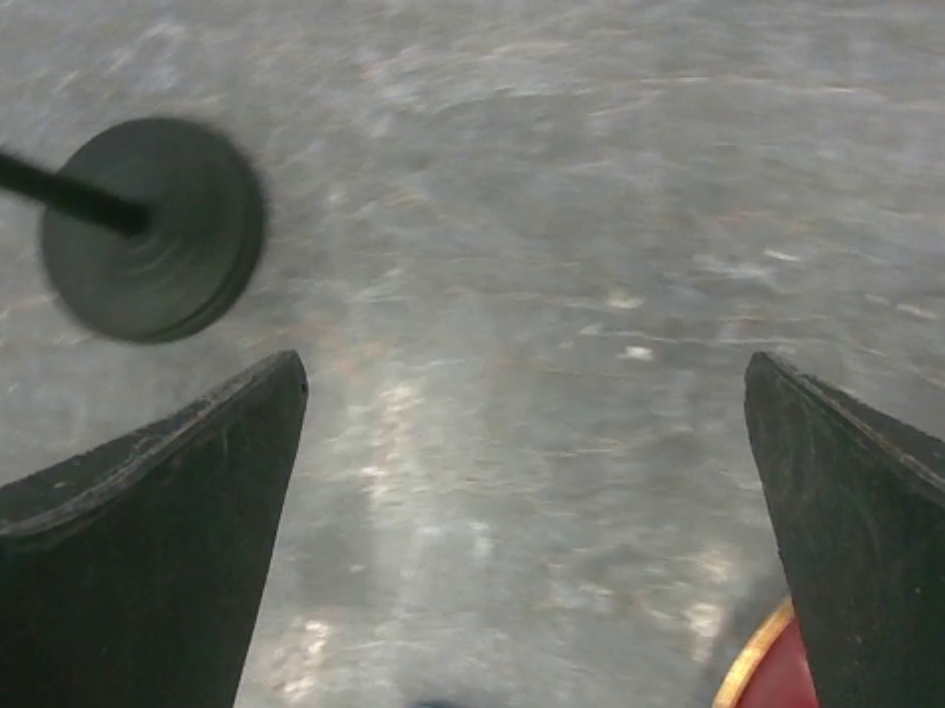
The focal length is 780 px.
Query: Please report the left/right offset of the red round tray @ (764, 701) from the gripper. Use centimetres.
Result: right 9.2 centimetres
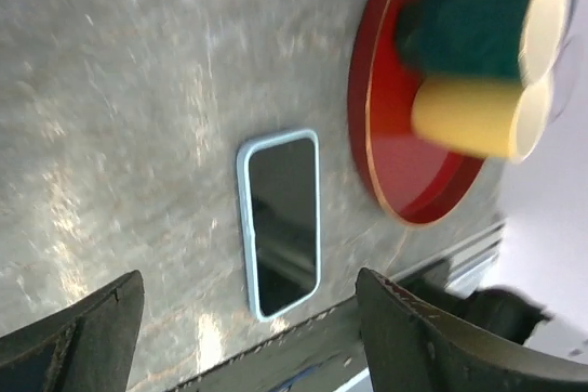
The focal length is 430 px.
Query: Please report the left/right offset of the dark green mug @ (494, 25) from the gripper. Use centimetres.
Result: right 17.5 centimetres
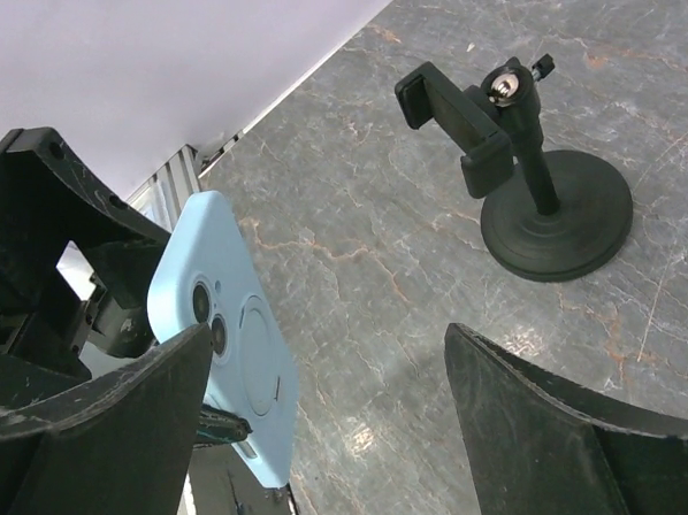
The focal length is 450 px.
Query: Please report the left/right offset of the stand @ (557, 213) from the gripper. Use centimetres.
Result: right 17.7 centimetres
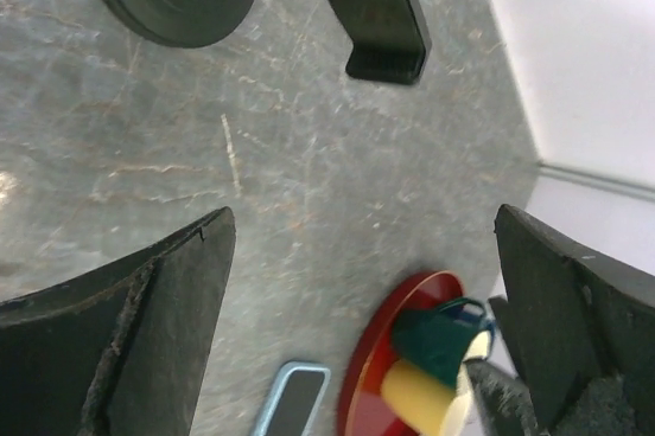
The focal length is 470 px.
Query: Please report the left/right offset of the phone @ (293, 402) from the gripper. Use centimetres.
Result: left 7.7 centimetres
